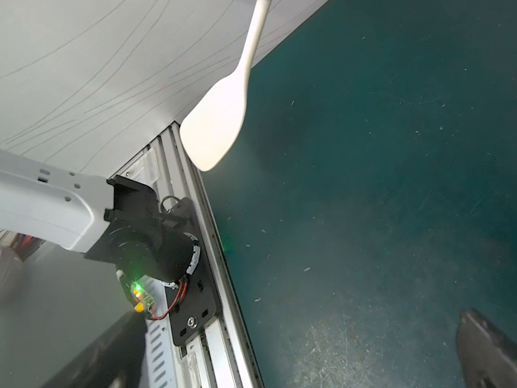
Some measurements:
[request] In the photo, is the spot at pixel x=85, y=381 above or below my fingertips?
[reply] In the photo, the spot at pixel x=85, y=381 is below the fingertips.
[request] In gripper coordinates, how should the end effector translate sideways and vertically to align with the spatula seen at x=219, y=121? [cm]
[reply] The in-plane displacement from the gripper axis to the spatula seen at x=219, y=121 amounts to 9.6 cm left and 5.7 cm down.
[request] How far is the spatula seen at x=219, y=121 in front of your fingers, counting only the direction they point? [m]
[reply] Ignoring sideways offset, the spatula seen at x=219, y=121 is ahead of the fingertips along the approach axis by 0.295 m.
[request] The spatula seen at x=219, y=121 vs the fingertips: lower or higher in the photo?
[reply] The spatula seen at x=219, y=121 is higher in the photo.
